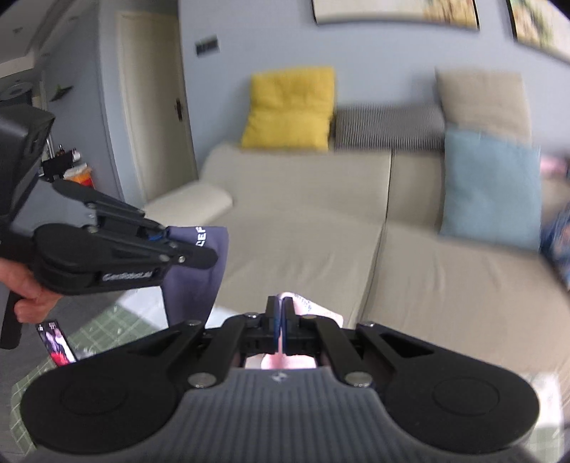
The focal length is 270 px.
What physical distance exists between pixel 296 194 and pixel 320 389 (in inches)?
43.78

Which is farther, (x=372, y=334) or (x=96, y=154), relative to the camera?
(x=96, y=154)

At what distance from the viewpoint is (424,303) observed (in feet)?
1.87

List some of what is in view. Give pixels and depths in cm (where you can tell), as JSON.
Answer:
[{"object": "dark blue cloth", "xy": [194, 281]}, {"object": "green checked rug", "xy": [103, 331], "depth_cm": 57.1}, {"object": "sofa", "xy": [303, 221], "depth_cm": 103.4}, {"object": "pink cloth", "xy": [306, 308]}]

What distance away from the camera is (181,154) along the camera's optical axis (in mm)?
2789

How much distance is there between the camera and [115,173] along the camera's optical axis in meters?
2.09

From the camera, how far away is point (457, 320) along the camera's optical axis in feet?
1.65

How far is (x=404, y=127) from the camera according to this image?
91.7 cm

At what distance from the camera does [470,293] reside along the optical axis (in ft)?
1.83

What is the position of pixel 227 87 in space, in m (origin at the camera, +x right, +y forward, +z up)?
(-0.303, 1.301, 0.850)

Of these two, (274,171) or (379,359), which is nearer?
(379,359)

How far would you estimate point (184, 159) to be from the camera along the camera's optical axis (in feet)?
9.30

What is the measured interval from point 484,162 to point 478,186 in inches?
3.81

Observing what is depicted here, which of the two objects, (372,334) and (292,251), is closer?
(372,334)

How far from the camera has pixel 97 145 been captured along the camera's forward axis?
6.735ft

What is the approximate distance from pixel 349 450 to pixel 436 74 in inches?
48.70

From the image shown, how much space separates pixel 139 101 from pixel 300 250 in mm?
2363

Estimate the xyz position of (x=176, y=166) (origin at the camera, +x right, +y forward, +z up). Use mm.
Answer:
(-1169, 2745, 814)
